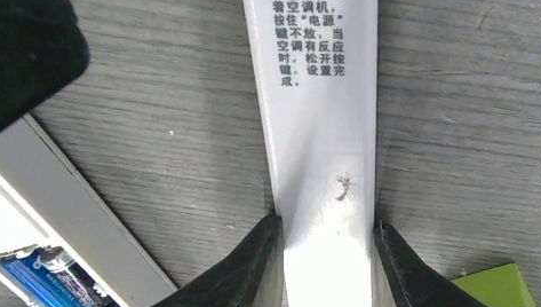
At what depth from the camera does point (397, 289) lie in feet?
0.286

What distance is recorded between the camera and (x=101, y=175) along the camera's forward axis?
15.1cm

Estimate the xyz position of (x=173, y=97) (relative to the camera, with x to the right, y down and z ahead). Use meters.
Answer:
(-0.024, -0.014, 0.131)

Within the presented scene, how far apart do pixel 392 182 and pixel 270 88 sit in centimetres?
4.5

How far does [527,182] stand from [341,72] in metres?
0.063

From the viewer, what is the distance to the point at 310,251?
0.149m

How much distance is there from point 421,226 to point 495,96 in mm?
47

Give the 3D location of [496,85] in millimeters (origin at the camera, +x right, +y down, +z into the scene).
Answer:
(54, -16, 113)

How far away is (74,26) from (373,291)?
123 millimetres

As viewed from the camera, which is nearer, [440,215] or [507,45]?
[507,45]

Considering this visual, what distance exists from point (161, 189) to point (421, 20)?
0.088 meters

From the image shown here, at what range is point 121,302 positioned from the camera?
152mm

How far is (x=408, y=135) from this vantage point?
12.6 cm

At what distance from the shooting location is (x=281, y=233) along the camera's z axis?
140mm

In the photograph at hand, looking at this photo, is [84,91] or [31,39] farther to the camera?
[84,91]

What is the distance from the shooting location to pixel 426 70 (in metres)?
0.114

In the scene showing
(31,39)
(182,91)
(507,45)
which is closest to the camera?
(31,39)

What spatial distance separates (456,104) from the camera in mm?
118

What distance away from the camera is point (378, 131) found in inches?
4.97

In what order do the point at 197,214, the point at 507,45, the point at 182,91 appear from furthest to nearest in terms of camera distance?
the point at 197,214 → the point at 182,91 → the point at 507,45

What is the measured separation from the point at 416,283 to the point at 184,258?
97 millimetres

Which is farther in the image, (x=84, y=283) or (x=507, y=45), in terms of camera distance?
(x=84, y=283)

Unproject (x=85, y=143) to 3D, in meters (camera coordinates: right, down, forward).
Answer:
(-0.050, -0.002, 0.145)
